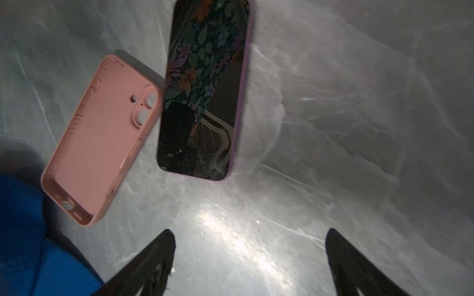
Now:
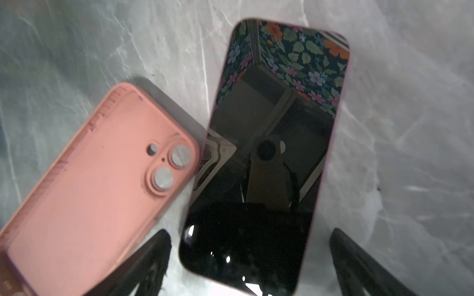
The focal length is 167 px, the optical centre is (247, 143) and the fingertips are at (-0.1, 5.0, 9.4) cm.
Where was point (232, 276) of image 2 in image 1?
[189, 169]
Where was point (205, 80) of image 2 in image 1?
[163, 45]
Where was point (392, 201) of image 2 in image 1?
[292, 109]
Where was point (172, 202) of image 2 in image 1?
[150, 130]
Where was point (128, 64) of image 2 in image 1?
[111, 43]
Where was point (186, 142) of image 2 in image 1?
[154, 90]
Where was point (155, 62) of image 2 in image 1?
[129, 39]
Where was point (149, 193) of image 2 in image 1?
[135, 127]
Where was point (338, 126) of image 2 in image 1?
[252, 64]
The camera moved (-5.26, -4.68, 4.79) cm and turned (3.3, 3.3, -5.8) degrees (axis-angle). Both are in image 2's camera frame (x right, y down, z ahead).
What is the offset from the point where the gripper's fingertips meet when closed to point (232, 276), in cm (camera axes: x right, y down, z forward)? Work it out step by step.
Same point in image 1: (189, 169)
Lens distortion: small
Without the rotation = (189, 169) rotated by (-3.3, -3.3, 5.8) degrees = (174, 173)
Parallax in y = 173 - 276 = -103 px
Pixels from centre = 173 - 143 = 30 px
Depth = (focal length * move down - pixels from centre * move ahead) / parallax = (167 * (-4.68) - 30 * 4.79) / (-103) = (-781.56 - 143.7) / (-103) = -925.26 / (-103) = 9.0 cm
Right of the camera ≈ -0.8 cm
Down from the camera ≈ 6.8 cm
Offset = (right, down, depth) - fingertips = (-0.8, 6.8, 9.0) - (-0.1, 5.0, 9.4) = (-0.7, 1.8, -0.4) cm
Between the fingers? maybe
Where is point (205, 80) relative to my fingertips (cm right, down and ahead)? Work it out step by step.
Same point in image 1: (163, 45)
Lens distortion: small
Without the rotation = (163, 45) rotated by (-3.3, -3.3, 5.8) degrees = (164, 47)
Parallax in x = 164 - 205 = -41 px
Pixels from centre = 164 - 247 = -83 px
Depth = (focal length * move right - pixels from centre * move ahead) / parallax = (167 * (-5.26) - (-83) * 4.79) / (-41) = (-878.42 - (-397.57)) / (-41) = -480.85 / (-41) = 11.7 cm
Right of the camera ≈ -2.9 cm
Down from the camera ≈ -4.2 cm
Offset = (right, down, depth) - fingertips = (-2.9, -4.2, 11.7) - (-0.1, 5.0, 9.4) = (-2.8, -9.2, 2.3) cm
Between the fingers? no
